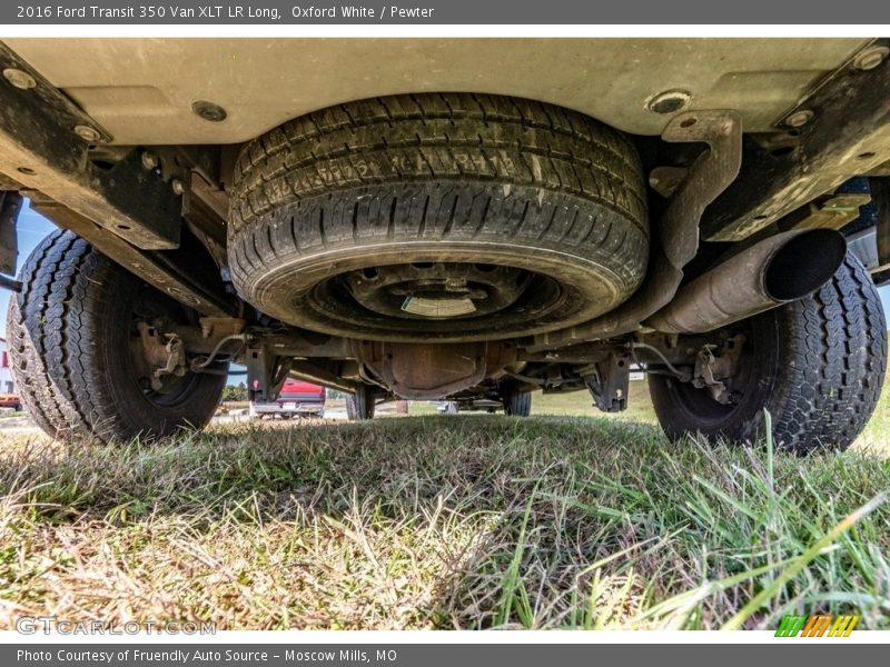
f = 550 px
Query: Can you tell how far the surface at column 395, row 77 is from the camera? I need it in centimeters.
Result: 73.7 cm.
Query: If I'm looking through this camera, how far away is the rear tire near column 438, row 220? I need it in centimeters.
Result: 83.4 cm.
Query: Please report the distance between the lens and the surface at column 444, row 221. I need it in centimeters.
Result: 83.5 cm.
